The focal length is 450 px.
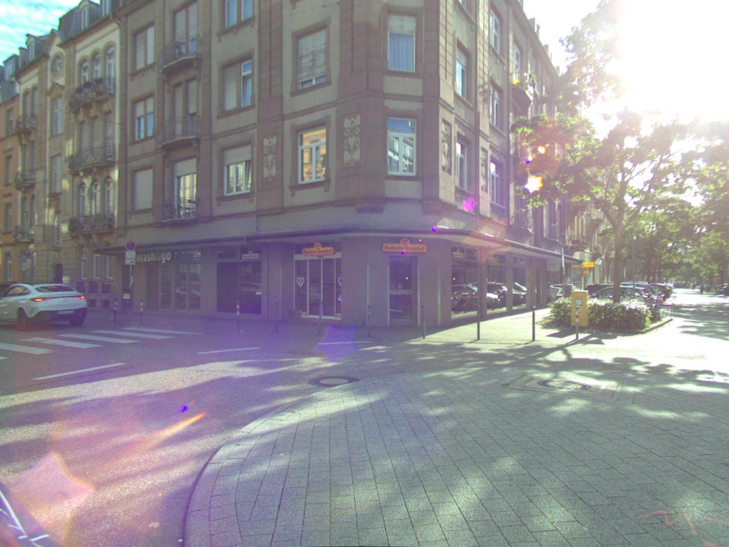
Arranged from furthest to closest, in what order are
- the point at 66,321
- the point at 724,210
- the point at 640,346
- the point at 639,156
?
the point at 724,210
the point at 66,321
the point at 639,156
the point at 640,346

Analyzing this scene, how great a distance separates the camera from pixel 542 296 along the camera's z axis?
90.8ft

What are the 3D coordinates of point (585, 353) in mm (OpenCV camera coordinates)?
(4956, 1733, 10184)

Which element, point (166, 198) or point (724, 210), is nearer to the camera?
point (166, 198)

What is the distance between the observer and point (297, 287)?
17.9 meters

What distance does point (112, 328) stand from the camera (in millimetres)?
15948

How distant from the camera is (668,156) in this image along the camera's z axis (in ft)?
53.9

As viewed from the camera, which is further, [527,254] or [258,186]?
[527,254]

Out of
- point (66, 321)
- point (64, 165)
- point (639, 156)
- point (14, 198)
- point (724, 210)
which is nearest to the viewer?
point (639, 156)

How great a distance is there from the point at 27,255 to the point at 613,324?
116 ft

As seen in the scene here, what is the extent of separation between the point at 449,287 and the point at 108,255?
18.0 metres

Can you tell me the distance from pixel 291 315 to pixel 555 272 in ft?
78.1

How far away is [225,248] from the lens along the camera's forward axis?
19.1m

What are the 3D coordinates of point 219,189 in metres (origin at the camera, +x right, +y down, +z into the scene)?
(-6.23, -3.53, 19.55)

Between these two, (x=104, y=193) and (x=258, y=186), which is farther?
(x=104, y=193)

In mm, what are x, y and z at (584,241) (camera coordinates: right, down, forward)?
(20009, -2833, 41342)

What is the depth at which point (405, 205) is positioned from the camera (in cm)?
1551

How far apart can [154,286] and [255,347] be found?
47.0 ft

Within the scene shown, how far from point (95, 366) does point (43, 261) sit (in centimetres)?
2583

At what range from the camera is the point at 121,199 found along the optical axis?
77.8 feet

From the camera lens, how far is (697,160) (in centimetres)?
1567

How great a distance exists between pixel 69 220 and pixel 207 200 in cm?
1281

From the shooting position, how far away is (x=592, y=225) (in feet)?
152
